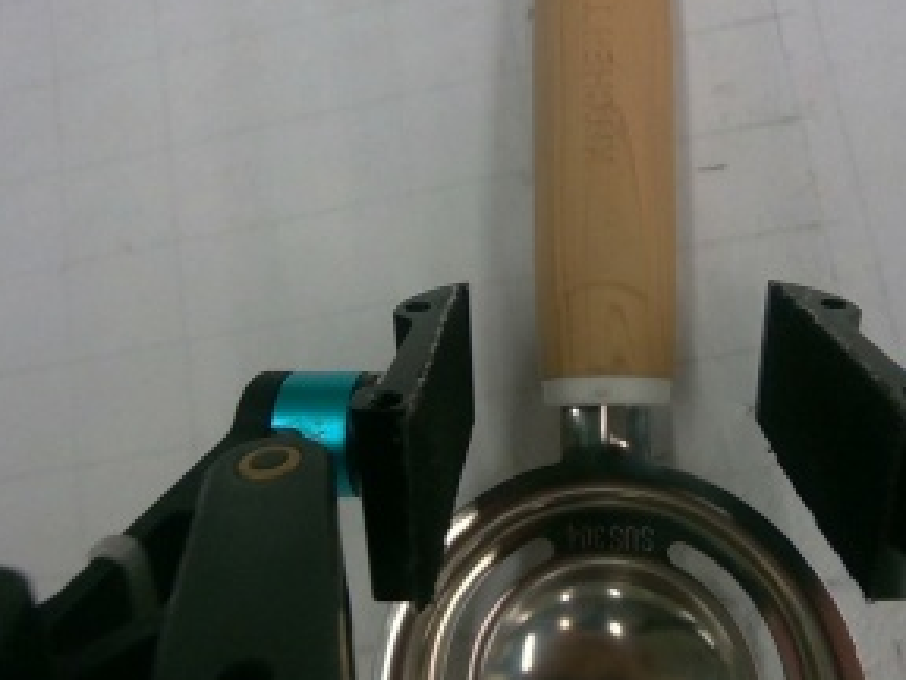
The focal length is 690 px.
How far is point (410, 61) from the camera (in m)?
0.129
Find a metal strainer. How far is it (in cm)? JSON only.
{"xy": [621, 596], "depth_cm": 8.9}
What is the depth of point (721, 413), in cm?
11.4
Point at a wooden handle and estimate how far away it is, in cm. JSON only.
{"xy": [605, 155], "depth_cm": 10.5}
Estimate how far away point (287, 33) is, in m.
0.134
